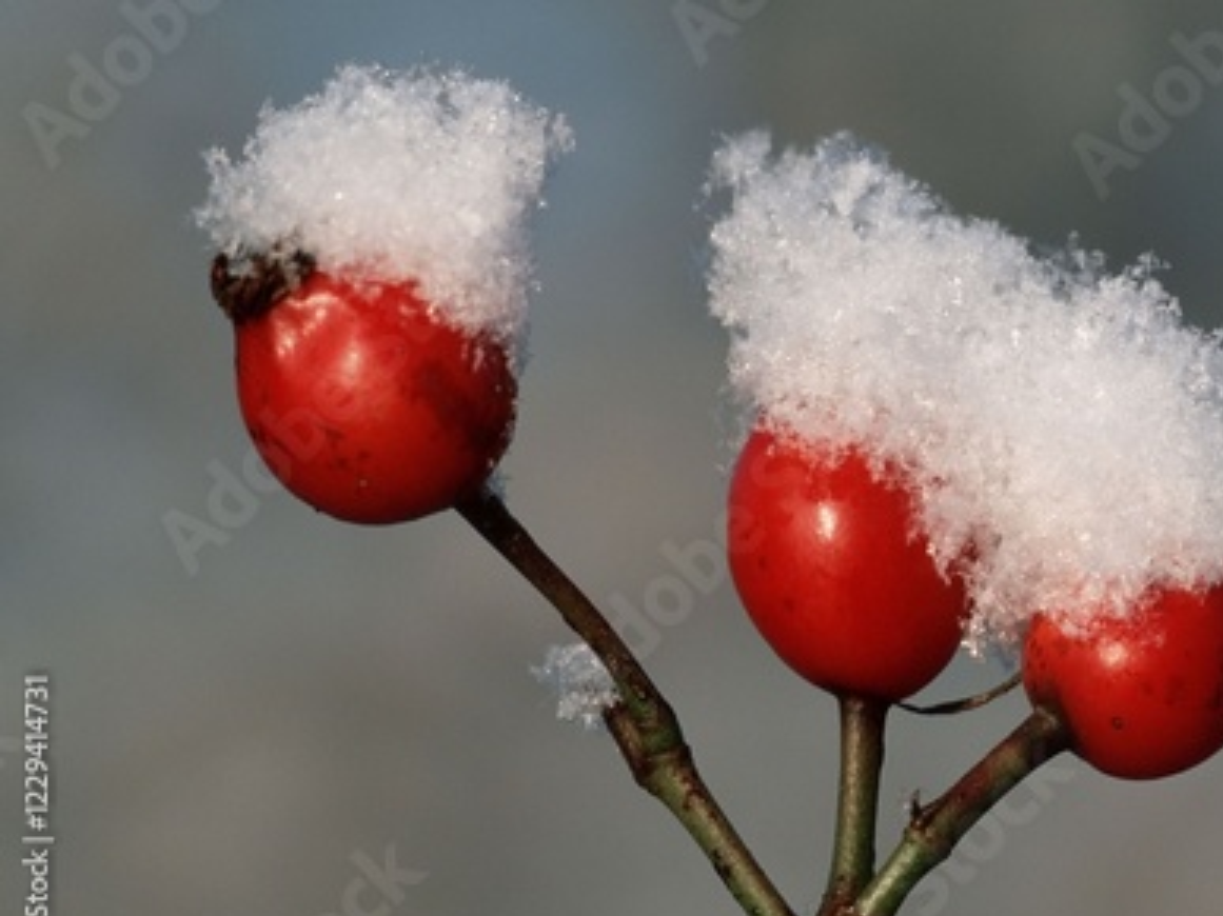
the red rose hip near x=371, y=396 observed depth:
6 in
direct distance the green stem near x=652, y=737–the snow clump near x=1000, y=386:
1 in
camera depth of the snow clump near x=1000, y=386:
6 in
